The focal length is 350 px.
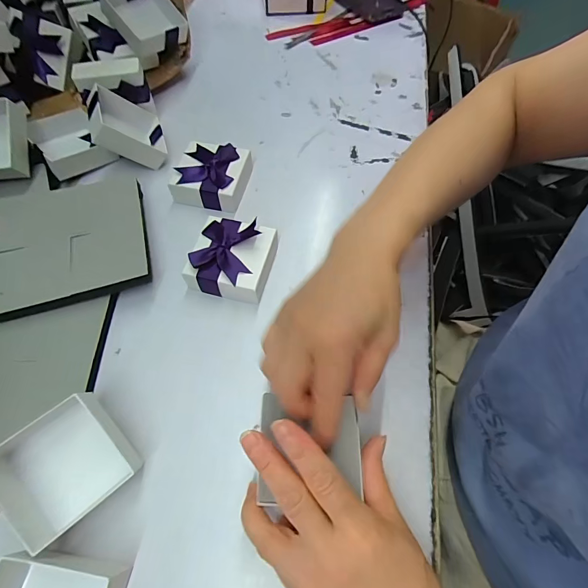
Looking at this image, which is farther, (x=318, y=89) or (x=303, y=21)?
(x=303, y=21)

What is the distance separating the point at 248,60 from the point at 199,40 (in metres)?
0.08

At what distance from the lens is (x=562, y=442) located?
17.5cm

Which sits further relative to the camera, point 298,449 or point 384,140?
point 384,140

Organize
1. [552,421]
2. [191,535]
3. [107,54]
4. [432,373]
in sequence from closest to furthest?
[552,421]
[191,535]
[432,373]
[107,54]

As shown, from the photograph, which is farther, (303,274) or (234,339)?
(303,274)

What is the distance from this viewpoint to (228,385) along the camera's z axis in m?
0.29

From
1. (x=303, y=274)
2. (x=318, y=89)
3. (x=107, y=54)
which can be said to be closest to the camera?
(x=303, y=274)

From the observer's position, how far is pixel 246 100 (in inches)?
18.38

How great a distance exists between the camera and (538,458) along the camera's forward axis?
0.19 meters

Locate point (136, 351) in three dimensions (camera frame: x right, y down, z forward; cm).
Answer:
(-13.4, 4.9, 29.6)

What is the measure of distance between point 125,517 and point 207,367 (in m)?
0.12

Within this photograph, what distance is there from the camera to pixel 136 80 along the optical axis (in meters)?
0.38

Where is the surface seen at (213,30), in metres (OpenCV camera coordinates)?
(-0.123, -0.406, 0.536)

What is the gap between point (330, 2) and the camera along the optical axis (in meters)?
0.60

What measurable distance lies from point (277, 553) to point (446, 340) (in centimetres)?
32.1

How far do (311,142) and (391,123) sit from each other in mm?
112

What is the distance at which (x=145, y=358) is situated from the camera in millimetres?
293

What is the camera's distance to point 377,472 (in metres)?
0.22

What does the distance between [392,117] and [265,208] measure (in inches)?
8.90

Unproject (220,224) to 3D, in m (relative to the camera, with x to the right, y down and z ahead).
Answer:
(-0.070, -0.066, 0.331)

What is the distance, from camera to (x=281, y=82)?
48.6 centimetres

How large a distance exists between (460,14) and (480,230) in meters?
0.75
